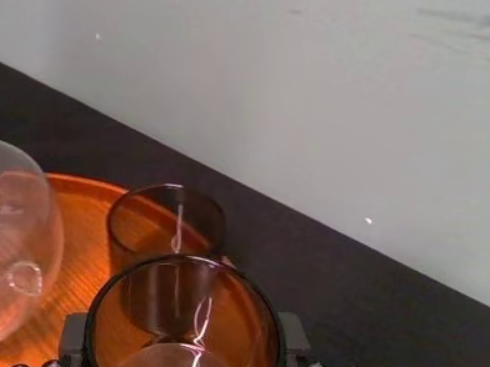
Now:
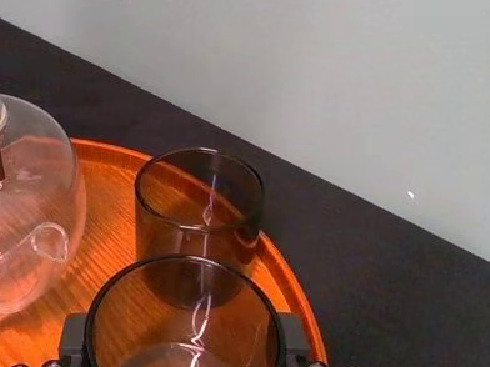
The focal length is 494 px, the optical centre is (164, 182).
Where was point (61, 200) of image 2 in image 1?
[40, 234]
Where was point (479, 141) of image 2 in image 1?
[423, 171]
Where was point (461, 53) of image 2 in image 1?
[402, 92]
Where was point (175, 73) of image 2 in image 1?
[149, 107]
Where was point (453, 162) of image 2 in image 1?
[402, 190]
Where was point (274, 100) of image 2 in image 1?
[240, 133]
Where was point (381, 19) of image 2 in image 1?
[331, 61]
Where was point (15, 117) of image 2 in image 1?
out of view
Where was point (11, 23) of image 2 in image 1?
out of view
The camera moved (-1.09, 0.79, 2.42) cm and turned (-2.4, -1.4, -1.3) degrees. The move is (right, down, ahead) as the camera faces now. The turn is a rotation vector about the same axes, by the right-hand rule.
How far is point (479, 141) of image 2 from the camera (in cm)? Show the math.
Match in image 1: (423, 171)
Lens distortion: small
Corrected for the turn = (423, 171) rotated by (2.4, 1.4, 1.3) degrees = (439, 156)
Disparity in x = 439 − 479 = -40 px
Pixels from centre = 439 − 164 = 275 px
Depth = (focal length × move right − pixels from centre × move ahead) / disparity = (494 × (-1.09) − 275 × 2.42) / (-40) = (-538.46 − 665.5) / (-40) = -1203.96 / (-40) = 30.1 cm
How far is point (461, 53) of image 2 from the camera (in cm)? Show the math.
Match in image 1: (402, 92)
Lens distortion: small
Corrected for the turn = (402, 92) rotated by (2.4, 1.4, 1.3) degrees = (421, 75)
Disparity in x = 421 − 461 = -40 px
Pixels from centre = 421 − 164 = 257 px
Depth = (focal length × move right − pixels from centre × move ahead) / disparity = (494 × (-1.09) − 257 × 2.42) / (-40) = (-538.46 − 621.94) / (-40) = -1160.4 / (-40) = 29.0 cm
